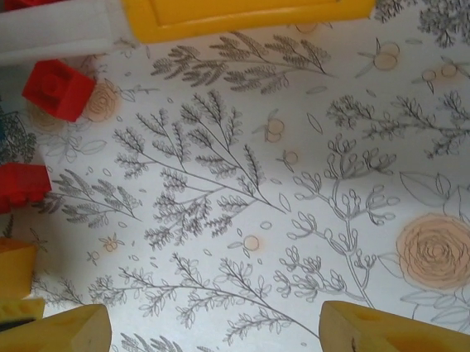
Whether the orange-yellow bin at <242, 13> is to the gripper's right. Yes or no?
yes
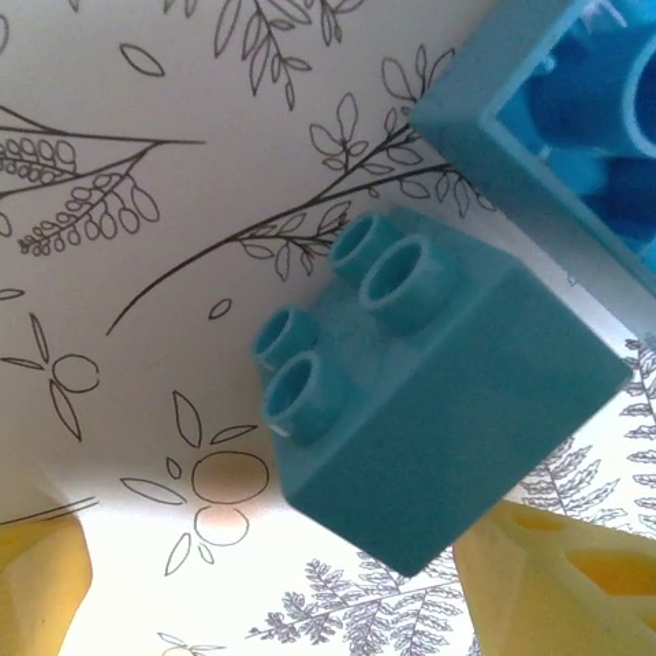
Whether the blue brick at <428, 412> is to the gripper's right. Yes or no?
yes
